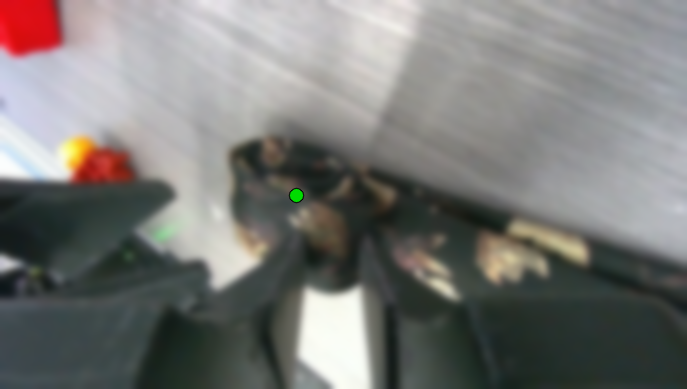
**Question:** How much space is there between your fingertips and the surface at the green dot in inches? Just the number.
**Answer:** 1.0

